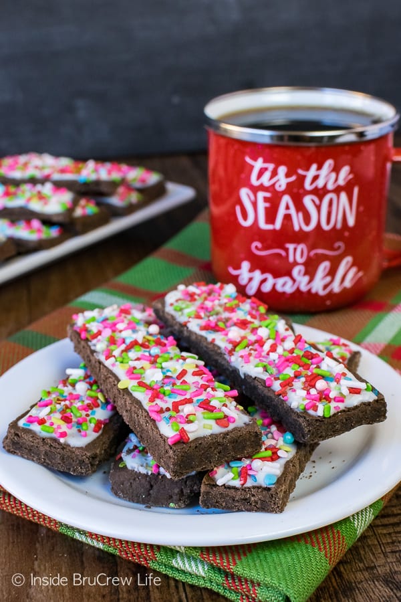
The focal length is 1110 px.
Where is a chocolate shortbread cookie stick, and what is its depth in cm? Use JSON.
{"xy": [270, 361], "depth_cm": 40.6}
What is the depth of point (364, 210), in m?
0.49
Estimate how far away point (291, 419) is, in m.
0.38
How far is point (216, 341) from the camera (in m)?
0.42
